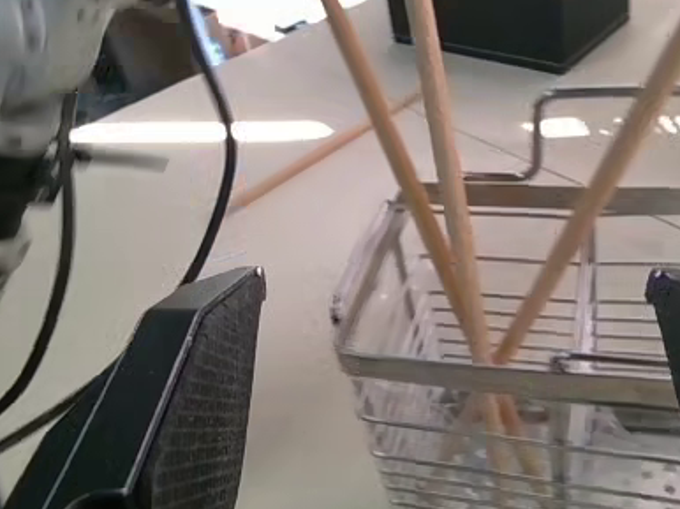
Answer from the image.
1. Could you estimate how far point (369,319) is from the camera?
A) 22.9 centimeters
B) 8.9 centimeters
C) 14.3 centimeters
D) 36.9 centimeters
A
2. Could you estimate how far point (388,245) is from the camera?
A) 24.6 centimeters
B) 17.1 centimeters
A
3. Could you estimate how far point (460,494) is from the camera?
A) 24.8 centimeters
B) 13.5 centimeters
A
4. Could you estimate how far point (66,90) is from the camera?
A) 51.5 centimeters
B) 23.8 centimeters
B
